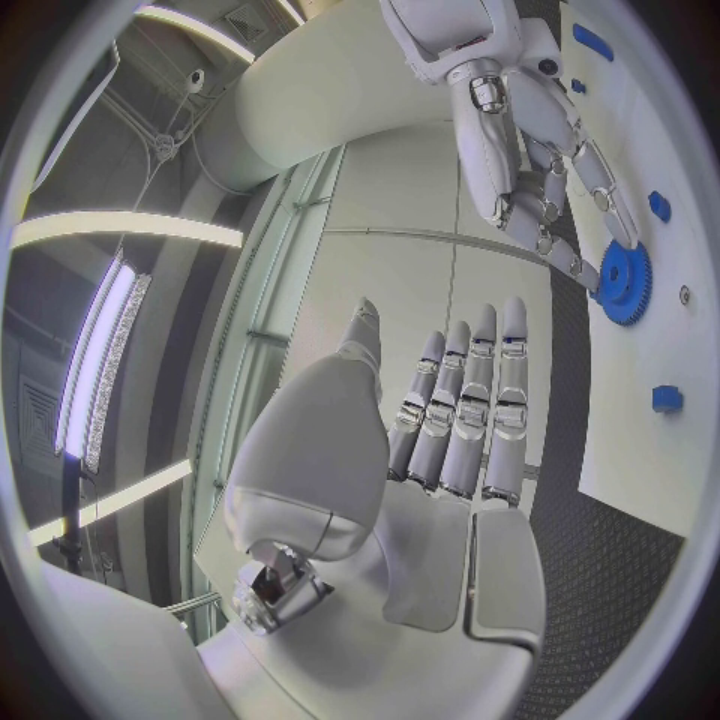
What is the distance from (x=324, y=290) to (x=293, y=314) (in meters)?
0.385

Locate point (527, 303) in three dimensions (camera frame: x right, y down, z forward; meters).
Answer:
(0.796, -0.232, 0.799)

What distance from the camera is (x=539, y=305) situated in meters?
0.802

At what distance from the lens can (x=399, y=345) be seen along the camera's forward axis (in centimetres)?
101.2

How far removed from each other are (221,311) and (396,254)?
1330 mm

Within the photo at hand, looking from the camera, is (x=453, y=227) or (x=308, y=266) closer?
(x=453, y=227)

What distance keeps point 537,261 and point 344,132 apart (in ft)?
5.396

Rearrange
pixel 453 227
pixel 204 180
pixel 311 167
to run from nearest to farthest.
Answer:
pixel 453 227 < pixel 204 180 < pixel 311 167

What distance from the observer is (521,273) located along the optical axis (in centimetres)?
85.4

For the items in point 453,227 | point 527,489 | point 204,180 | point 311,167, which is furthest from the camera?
point 311,167

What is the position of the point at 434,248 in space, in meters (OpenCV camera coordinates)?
(0.394, -0.518, 1.046)

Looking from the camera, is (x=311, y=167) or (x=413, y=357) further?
(x=311, y=167)

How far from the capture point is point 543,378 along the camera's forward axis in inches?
29.67

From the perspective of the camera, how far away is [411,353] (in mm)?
983

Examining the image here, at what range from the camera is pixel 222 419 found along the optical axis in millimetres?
1448

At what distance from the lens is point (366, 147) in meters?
1.421

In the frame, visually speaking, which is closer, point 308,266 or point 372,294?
point 372,294

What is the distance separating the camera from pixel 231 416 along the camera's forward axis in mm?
1499

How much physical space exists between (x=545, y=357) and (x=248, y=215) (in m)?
2.390

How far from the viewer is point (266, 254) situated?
1.642 m

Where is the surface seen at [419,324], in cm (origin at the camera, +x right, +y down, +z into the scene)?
(27.6, -15.4, 99.6)

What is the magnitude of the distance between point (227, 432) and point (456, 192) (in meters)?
2.241

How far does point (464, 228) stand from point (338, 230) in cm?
83.5
